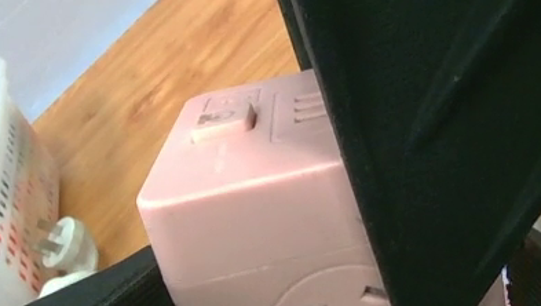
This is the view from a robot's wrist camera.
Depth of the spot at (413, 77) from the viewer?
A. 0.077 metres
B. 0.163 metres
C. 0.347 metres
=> A. 0.077 metres
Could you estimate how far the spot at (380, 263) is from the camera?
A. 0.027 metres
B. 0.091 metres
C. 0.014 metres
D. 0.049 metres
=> B. 0.091 metres
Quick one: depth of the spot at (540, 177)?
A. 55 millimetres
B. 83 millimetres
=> B. 83 millimetres
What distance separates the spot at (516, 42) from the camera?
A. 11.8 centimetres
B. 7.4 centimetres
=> B. 7.4 centimetres
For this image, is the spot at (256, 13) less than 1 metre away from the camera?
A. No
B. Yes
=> B. Yes
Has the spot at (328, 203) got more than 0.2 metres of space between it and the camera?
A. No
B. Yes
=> A. No
